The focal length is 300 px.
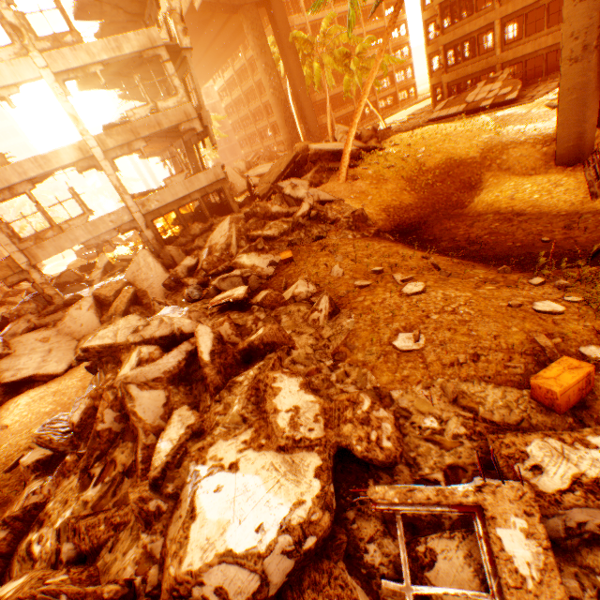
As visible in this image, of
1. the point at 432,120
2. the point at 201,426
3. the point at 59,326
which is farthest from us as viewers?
the point at 432,120

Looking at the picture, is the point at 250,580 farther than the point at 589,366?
No

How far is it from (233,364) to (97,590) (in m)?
3.50

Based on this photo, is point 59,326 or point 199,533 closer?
point 199,533

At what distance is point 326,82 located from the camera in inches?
1203

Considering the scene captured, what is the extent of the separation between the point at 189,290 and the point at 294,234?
4442mm

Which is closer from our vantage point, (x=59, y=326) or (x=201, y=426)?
(x=201, y=426)

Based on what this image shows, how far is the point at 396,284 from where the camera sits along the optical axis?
7.26 meters

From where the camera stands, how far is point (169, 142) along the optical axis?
20.8 meters

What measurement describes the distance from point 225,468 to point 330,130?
3724 centimetres

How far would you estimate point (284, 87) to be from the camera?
4341cm

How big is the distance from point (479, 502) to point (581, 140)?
729 inches

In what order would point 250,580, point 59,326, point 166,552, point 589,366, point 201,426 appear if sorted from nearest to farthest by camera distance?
point 250,580 → point 166,552 → point 589,366 → point 201,426 → point 59,326

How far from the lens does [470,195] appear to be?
53.8 feet

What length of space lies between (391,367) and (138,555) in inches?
172

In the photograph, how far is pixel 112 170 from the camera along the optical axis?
45.1 ft

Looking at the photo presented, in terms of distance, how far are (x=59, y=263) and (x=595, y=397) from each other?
62127 millimetres

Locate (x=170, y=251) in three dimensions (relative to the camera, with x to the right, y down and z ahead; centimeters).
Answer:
(-627, -233, 1448)

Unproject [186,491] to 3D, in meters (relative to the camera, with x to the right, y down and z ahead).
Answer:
(-1.44, 2.43, 3.80)

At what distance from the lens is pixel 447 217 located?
585 inches

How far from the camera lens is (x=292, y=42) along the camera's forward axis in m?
29.1

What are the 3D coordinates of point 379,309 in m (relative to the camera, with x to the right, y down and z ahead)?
(1.74, 0.22, 6.58)

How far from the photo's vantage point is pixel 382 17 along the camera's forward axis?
46.7m
